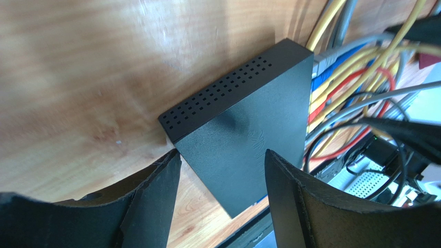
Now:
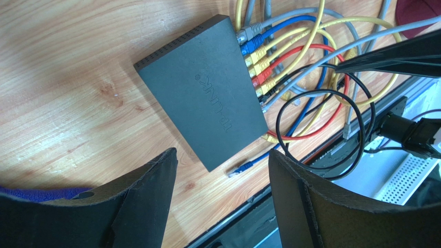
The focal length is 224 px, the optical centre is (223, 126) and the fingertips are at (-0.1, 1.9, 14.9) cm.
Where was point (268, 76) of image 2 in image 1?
[319, 111]
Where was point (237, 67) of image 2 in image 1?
[299, 113]
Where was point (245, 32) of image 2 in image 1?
[318, 66]
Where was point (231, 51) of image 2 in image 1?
[300, 96]
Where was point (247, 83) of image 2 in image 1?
[301, 128]
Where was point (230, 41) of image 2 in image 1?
[303, 84]
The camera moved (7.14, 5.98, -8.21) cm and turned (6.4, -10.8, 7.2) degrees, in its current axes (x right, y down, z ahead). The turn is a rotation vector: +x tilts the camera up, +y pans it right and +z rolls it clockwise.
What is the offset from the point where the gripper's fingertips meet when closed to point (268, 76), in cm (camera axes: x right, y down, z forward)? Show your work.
Match in image 1: (319, 111)
Lens distortion: small
Without the rotation = (319, 111) rotated by (-6.4, 10.8, -7.2) degrees = (372, 120)
Shift in x = 372 - 268 = 104 px
Pixels from centre = 372 - 223 = 149 px
Depth = (focal length * move right - pixels from centre * move ahead) / shift = (224 * 7.14 - 149 * (-8.21)) / 104 = (1599.36 - (-1223.29)) / 104 = 2822.65 / 104 = 27.1 cm
Right of the camera = (x - centre x) * depth / focal length = (268 - 223) * 27.1 / 224 = 5.4 cm
Down from the camera = (y - centre y) * depth / focal length = (76 - 126) * 27.1 / 224 = -6.0 cm
From the fingertips = (right, down, depth) - fingertips = (5.4, -6.0, 27.1) - (-0.1, 1.9, 14.9) = (5.5, -7.9, 12.2) cm
If I closed now, would that point be between the fingertips? no
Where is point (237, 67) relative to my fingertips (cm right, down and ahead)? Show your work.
Match in image 1: (299, 113)
Lens distortion: small
Without the rotation = (299, 113) rotated by (-6.4, 10.8, -7.2) degrees = (349, 125)
Shift in x = 349 - 237 = 112 px
Pixels from centre = 349 - 223 = 126 px
Depth = (focal length * move right - pixels from centre * move ahead) / shift = (224 * 7.14 - 126 * (-8.21)) / 112 = (1599.36 - (-1034.46)) / 112 = 2633.82 / 112 = 23.5 cm
Right of the camera = (x - centre x) * depth / focal length = (237 - 223) * 23.5 / 224 = 1.5 cm
Down from the camera = (y - centre y) * depth / focal length = (67 - 126) * 23.5 / 224 = -6.2 cm
From the fingertips = (right, down, depth) - fingertips = (1.5, -6.2, 23.5) - (-0.1, 1.9, 14.9) = (1.6, -8.1, 8.6) cm
If I closed now, would that point be between the fingertips? no
